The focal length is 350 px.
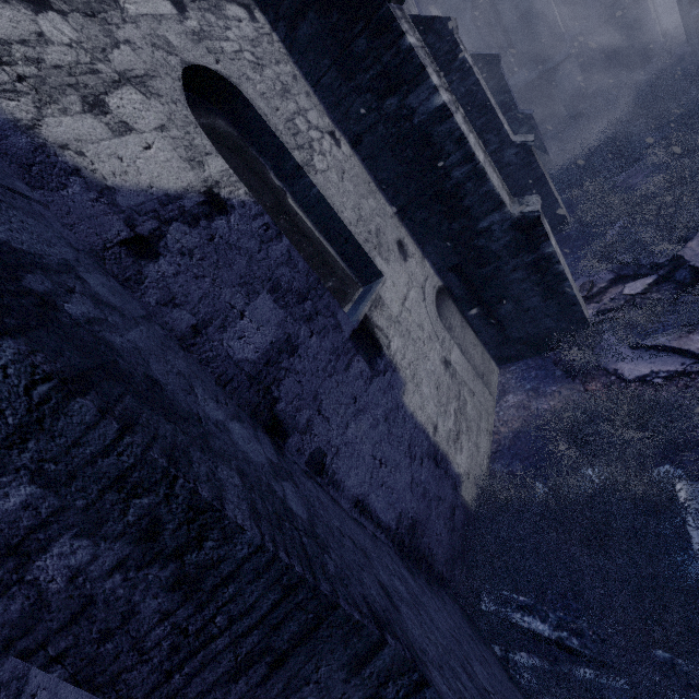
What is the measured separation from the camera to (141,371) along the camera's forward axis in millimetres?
1361

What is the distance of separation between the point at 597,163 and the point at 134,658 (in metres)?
11.8

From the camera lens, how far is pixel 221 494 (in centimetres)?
109

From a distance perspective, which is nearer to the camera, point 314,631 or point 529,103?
point 314,631

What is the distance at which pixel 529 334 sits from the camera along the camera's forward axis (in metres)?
5.50

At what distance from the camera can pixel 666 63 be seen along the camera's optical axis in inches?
504

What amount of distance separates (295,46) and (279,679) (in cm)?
555

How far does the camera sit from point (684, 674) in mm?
2285

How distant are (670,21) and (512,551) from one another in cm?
2736

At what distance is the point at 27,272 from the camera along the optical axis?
118 centimetres

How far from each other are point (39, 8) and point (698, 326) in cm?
667

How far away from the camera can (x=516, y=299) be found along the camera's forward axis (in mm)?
5211

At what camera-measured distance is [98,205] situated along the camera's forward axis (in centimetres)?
209

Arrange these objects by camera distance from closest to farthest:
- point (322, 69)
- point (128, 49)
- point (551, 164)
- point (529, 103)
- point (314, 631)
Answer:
point (314, 631) < point (128, 49) < point (322, 69) < point (551, 164) < point (529, 103)

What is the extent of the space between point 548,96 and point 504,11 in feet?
12.5

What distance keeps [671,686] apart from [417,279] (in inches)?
167

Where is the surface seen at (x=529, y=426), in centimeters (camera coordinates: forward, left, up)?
(443, -228, -98)

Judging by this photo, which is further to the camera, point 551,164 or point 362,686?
point 551,164

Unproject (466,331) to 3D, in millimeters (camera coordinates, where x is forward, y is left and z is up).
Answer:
(5523, -1856, 285)

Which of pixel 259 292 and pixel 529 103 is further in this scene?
pixel 529 103

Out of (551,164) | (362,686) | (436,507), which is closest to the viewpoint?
(362,686)

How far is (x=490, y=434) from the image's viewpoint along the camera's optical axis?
5027 millimetres

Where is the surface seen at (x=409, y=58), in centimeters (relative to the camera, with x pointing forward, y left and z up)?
(385, -66, 321)
